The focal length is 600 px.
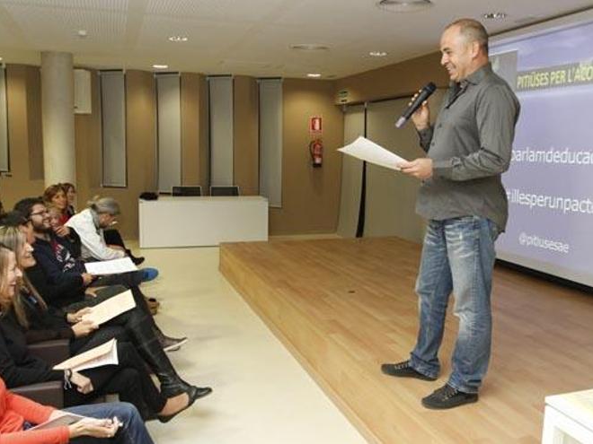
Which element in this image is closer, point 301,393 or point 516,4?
point 301,393

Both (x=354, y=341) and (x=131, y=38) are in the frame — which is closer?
(x=354, y=341)

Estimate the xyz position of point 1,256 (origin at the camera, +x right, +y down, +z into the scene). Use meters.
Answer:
(-1.13, 0.13, 2.36)

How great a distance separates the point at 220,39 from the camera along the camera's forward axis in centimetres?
627

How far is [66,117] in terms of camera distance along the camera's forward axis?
25.0ft

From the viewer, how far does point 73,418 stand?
6.68ft

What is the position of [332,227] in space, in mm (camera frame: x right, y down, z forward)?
(637, 94, 10467)

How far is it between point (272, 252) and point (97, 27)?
9.39 feet

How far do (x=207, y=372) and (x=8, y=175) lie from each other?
6.63 m

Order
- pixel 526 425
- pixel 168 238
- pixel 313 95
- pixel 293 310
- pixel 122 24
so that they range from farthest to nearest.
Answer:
pixel 313 95, pixel 168 238, pixel 122 24, pixel 293 310, pixel 526 425

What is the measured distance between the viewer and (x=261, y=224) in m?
8.88

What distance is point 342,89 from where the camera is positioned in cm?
974

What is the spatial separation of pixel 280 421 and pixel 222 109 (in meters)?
7.28

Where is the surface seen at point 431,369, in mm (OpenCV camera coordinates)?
(656, 714, 2890)

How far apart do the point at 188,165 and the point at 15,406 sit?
7859 millimetres

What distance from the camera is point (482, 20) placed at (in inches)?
199

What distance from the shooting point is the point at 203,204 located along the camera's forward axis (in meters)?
8.64

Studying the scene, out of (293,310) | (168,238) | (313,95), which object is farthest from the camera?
(313,95)

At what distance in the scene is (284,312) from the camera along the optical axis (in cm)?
457

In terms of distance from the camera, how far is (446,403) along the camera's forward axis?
8.50 feet

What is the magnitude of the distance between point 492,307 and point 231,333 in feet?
6.56

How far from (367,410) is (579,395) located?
1678mm

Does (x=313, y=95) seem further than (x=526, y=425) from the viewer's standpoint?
Yes
